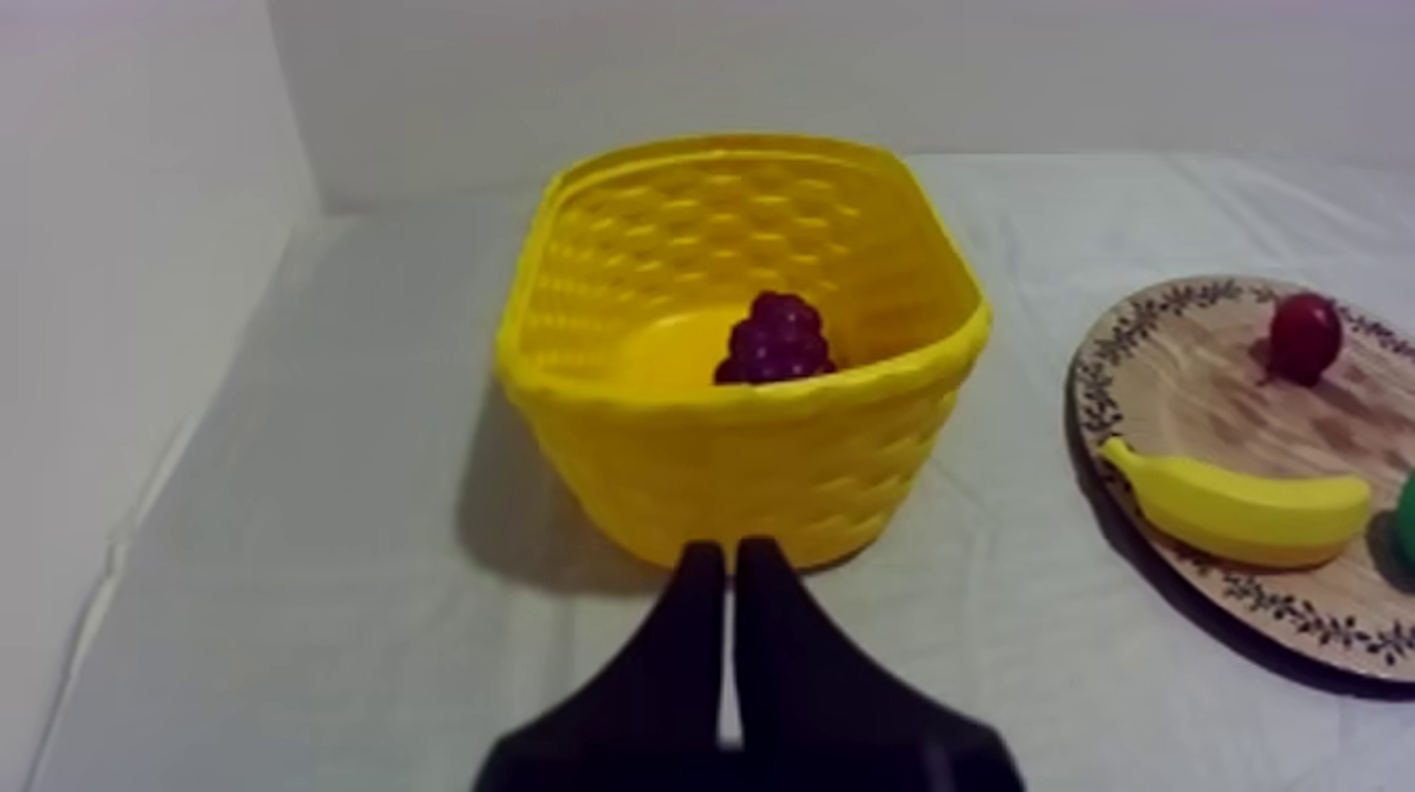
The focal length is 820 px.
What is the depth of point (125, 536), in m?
0.389
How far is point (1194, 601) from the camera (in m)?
0.311
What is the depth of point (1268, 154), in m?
0.670
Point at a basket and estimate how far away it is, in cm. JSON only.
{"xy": [740, 453], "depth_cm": 28.5}
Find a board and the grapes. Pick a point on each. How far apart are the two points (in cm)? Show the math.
Board: at (1180, 359), depth: about 43.3 cm
Grapes: at (773, 338), depth: about 38.1 cm
Difference across the image: about 25.5 cm
Depth difference = 43.3 - 38.1 = 5.2 cm
Distance = sqrt(difference across the image^2 + depth difference^2) = sqrt(25.5^2 + 5.2^2) = 26.0 cm
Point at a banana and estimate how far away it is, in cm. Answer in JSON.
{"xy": [1232, 506], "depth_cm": 29.7}
